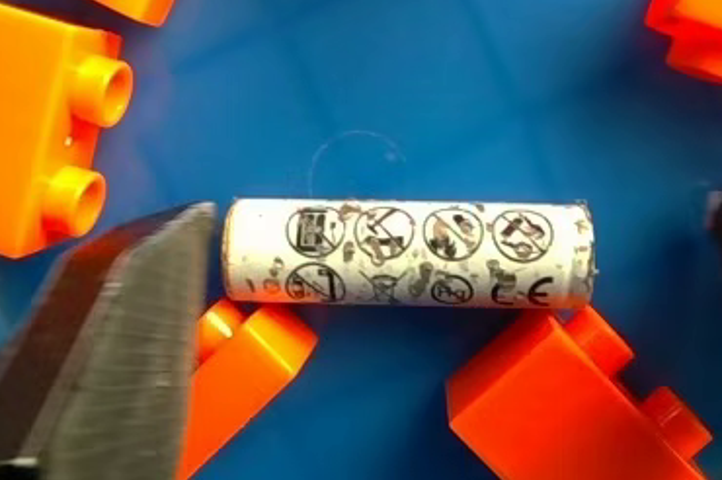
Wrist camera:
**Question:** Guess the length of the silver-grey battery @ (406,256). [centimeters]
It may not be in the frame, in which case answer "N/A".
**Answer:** 4.7cm

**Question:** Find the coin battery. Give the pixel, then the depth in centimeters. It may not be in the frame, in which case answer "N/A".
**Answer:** N/A

